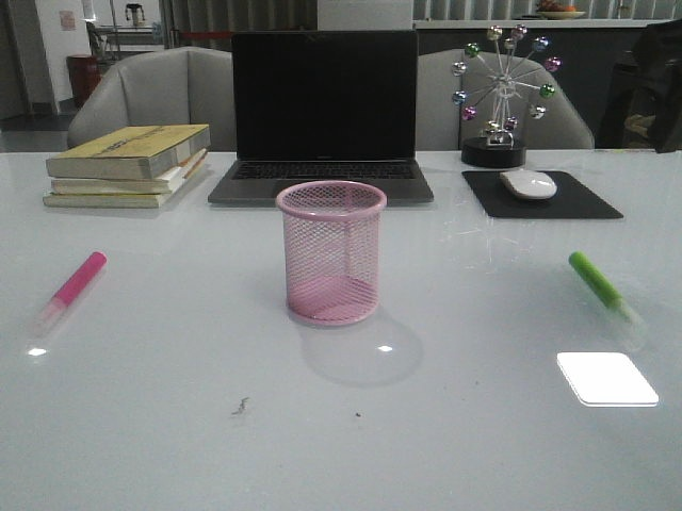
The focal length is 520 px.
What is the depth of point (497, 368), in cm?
38.4
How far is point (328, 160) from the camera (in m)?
0.88
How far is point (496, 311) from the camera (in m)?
0.46
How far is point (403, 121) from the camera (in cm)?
86.9
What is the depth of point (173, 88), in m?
1.23
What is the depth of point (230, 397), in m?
0.36
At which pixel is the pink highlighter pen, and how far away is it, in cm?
(93, 264), 51.2 cm
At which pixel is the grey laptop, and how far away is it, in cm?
(308, 106), 86.6 cm
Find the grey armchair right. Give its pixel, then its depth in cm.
(466, 94), 113.9 cm
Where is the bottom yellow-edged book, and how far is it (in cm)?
(76, 199), 69.7 cm
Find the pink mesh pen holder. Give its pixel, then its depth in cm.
(333, 227), 39.4 cm
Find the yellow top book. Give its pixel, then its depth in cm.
(137, 155), 68.8 cm
